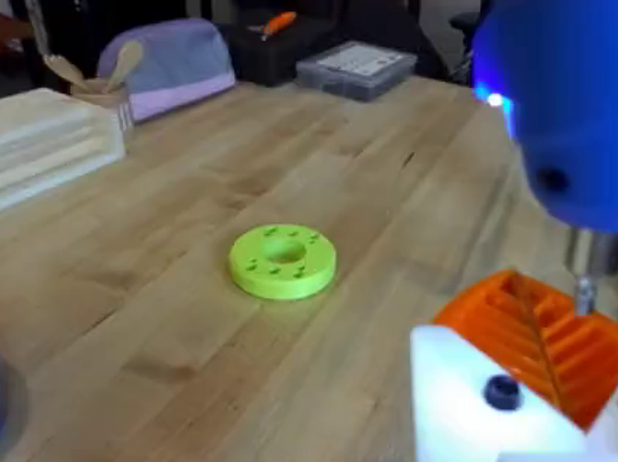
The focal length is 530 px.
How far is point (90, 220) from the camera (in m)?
0.492
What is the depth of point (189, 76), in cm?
71.5
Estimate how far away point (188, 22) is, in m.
0.728
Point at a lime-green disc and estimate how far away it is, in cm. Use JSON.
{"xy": [284, 256], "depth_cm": 46.7}
